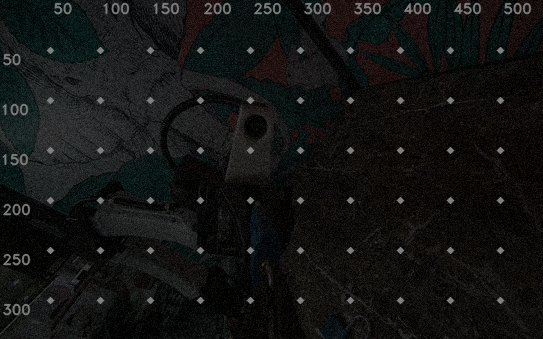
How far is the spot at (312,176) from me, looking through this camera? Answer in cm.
Approx. 63.2 cm
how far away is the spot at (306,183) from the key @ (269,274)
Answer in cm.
Approx. 55.9 cm
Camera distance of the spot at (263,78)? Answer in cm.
Approx. 68.5 cm
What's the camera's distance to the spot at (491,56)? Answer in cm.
Approx. 38.9 cm
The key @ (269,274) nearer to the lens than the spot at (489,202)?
Yes
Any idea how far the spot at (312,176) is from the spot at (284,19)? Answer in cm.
Approx. 51.9 cm
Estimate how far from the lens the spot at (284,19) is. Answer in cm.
Approx. 65.8 cm
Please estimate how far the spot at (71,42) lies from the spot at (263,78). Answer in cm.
Approx. 55.1 cm
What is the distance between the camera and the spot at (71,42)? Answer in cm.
Approx. 53.3 cm
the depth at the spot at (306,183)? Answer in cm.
Approx. 63.1 cm
